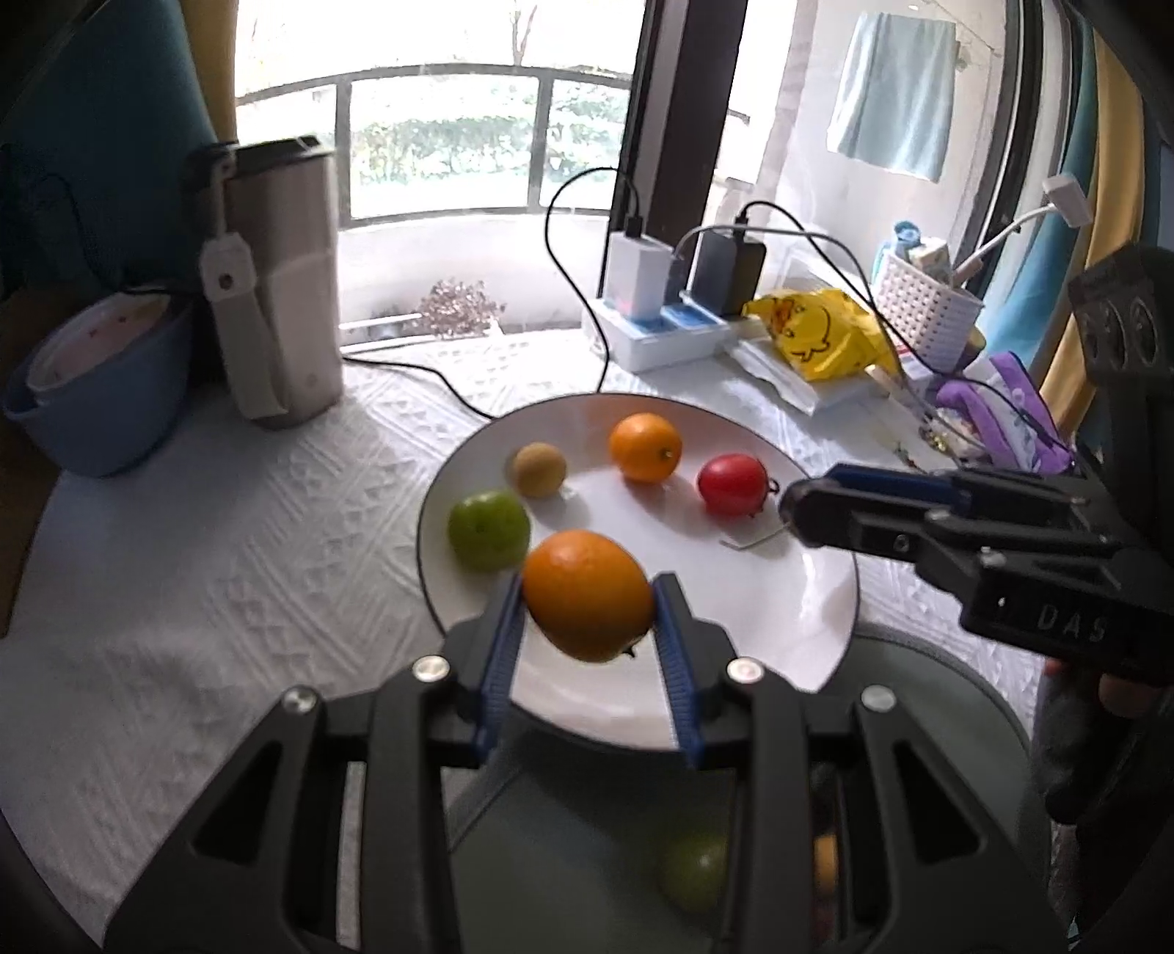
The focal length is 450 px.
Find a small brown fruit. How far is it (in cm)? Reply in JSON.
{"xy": [540, 470], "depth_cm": 19.6}
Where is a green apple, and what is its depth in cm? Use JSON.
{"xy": [489, 530], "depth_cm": 15.9}
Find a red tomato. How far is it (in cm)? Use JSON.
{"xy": [732, 485], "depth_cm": 19.5}
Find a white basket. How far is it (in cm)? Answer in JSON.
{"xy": [929, 309], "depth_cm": 30.7}
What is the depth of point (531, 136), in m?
1.391
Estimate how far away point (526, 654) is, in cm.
14.6
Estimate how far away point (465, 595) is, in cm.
15.3
